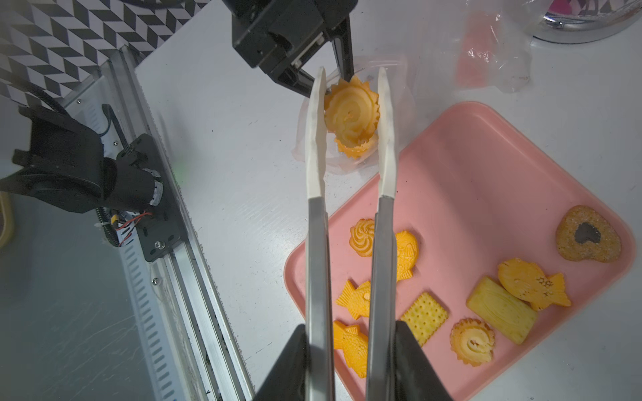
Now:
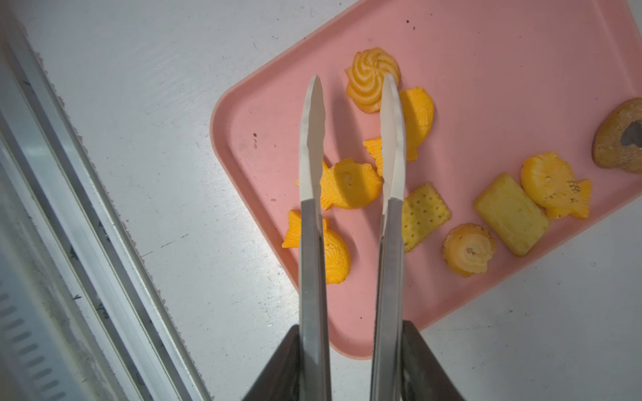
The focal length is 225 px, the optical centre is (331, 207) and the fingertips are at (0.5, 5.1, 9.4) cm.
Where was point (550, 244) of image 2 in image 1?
[543, 331]
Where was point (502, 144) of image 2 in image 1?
[477, 253]
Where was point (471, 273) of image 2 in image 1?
[478, 363]
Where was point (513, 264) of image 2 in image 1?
[515, 352]
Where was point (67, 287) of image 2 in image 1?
[203, 385]
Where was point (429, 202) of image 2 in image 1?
[429, 306]
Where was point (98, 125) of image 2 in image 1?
[225, 278]
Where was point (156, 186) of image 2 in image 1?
[254, 311]
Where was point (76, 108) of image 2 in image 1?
[215, 271]
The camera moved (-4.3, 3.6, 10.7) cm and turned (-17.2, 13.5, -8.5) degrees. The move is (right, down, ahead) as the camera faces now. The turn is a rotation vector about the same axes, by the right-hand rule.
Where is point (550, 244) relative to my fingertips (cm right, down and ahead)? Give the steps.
Match in image 1: (543, 331)
Lens distortion: small
Corrected for the turn = (543, 331) rotated by (17.2, -13.5, 8.5) degrees = (434, 261)
Parallax in x = 434 − 550 = -116 px
Pixels from centre = 434 − 331 = 103 px
Depth = (focal length × move right − pixels from centre × move ahead) / parallax = (225 × (-4.3) − 103 × 10.7) / (-116) = (-967.5 − 1102.1) / (-116) = -2069.6 / (-116) = 17.8 cm
Right of the camera ≈ 17.3 cm
Down from the camera ≈ 2.7 cm
Offset = (right, down, depth) − fingertips = (17.3, 2.7, 17.8) − (0.5, 5.1, 9.4) = (16.8, -2.4, 8.4) cm
Is that point where the fingertips would close? no
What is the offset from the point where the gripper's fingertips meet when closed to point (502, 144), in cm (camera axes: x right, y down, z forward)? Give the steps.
Match in image 1: (477, 253)
Lens distortion: small
Corrected for the turn = (477, 253) rotated by (17.2, -13.5, 8.5) degrees = (406, 198)
Parallax in x = 406 − 502 = -96 px
Pixels from centre = 406 − 331 = 75 px
Depth = (focal length × move right − pixels from centre × move ahead) / parallax = (225 × (-4.3) − 75 × 10.7) / (-96) = (-967.5 − 802.5) / (-96) = -1770 / (-96) = 18.4 cm
Right of the camera ≈ 14.0 cm
Down from the camera ≈ -4.8 cm
Offset = (right, down, depth) − fingertips = (14.0, -4.8, 18.4) − (0.5, 5.1, 9.4) = (13.5, -9.9, 9.0) cm
Is that point where the fingertips would close? no
